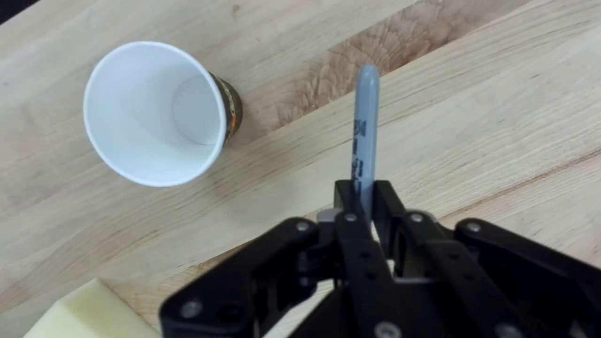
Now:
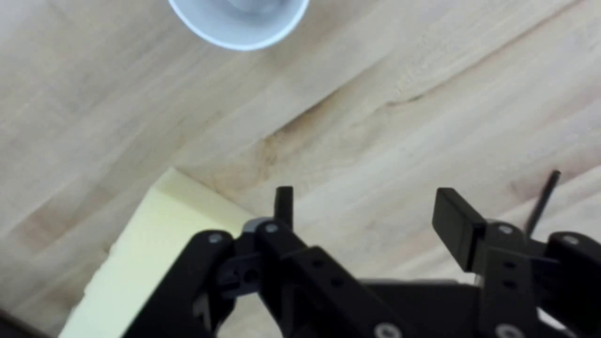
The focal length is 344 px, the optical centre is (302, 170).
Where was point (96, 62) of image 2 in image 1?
[50, 165]
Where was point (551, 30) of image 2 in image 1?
[495, 208]
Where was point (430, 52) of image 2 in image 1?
hidden
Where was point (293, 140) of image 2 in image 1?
hidden
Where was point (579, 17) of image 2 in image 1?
[522, 200]
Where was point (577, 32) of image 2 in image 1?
[521, 214]
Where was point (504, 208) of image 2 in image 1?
out of view
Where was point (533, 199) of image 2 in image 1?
out of view
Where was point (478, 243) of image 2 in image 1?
on the gripper
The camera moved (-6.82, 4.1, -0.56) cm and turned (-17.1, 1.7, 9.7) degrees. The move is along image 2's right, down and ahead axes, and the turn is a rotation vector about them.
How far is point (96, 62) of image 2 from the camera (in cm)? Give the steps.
Same point in image 1: (50, 165)
Lens distortion: small
Corrected for the turn = (50, 165) rotated by (17.1, -1.7, -9.7) degrees = (20, 105)
Shift in x = 20 - 96 = -76 px
Pixels from centre = 20 - 302 = -282 px
Depth = (focal length × move right - pixels from centre × move ahead) / shift = (344 × (-6.82) - (-282) × (-0.56)) / (-76) = (-2346.08 - 157.92) / (-76) = -2504 / (-76) = 32.9 cm
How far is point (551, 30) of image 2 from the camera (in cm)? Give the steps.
Same point in image 1: (495, 208)
Lens distortion: small
Corrected for the turn = (495, 208) rotated by (17.1, -1.7, -9.7) degrees = (481, 72)
Shift in x = 481 - 551 = -70 px
Pixels from centre = 481 - 302 = 179 px
Depth = (focal length × move right - pixels from centre × move ahead) / shift = (344 × (-6.82) - 179 × (-0.56)) / (-70) = (-2346.08 - (-100.24)) / (-70) = -2245.84 / (-70) = 32.1 cm
